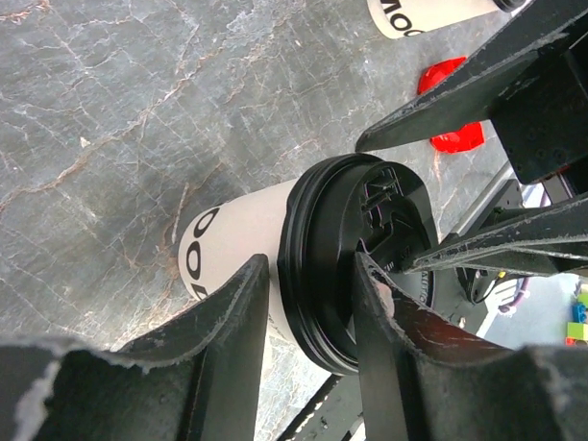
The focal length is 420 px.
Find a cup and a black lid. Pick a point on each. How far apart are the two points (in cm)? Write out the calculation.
Cup: pixel (416, 6), depth ≈ 33.8 cm
Black lid: pixel (359, 206), depth ≈ 15.2 cm
Gap across the image ≈ 17.9 cm
Depth gap = 33.8 − 15.2 = 18.6 cm
Straight-line distance = √(gap across the image² + depth gap²) = √(17.9² + 18.6²) = 25.8 cm
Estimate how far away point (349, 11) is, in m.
0.346
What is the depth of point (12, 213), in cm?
17.8
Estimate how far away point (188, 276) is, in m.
0.212
